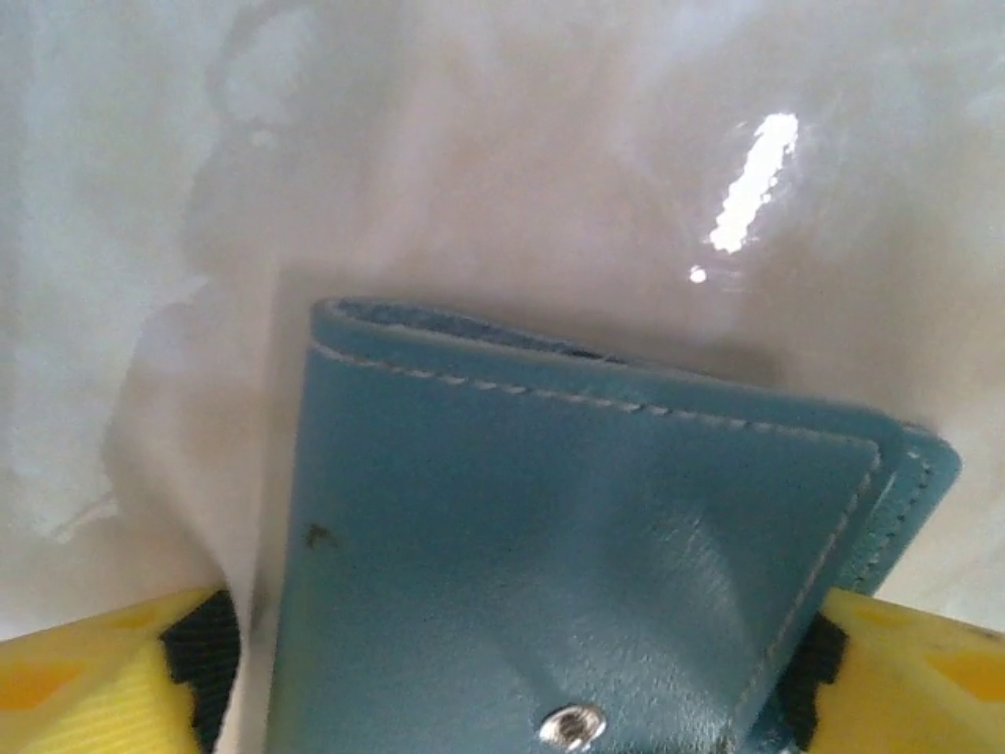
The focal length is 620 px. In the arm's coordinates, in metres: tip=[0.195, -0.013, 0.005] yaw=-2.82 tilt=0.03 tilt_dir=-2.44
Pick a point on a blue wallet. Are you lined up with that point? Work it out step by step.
Blue wallet: pixel (581, 550)
Where the gripper would land: (506, 617)
Offset right in the picture ≈ 0.008 m
Offset up in the picture ≈ 0.026 m
Picture right, in the arm's axes = (cos(yaw), sin(yaw)) = (cos(-2.82), sin(-2.82)) = (-0.949, -0.316)
Picture up, in the arm's axes = (-sin(yaw), cos(yaw)) = (0.316, -0.949)
Move = offset right · picture right + offset up · picture up = 0.008 · (-0.949, -0.316) + 0.026 · (0.316, -0.949) = (0.001, -0.027) m
Target = tip + move = (0.195, -0.013) + (0.001, -0.027) = (0.196, -0.040) m
Length of the move = √(0.001² + (-0.027)²) = 0.027 m
Lined up (within 0.02 m)? 0.027 ≥ 0.02, so no
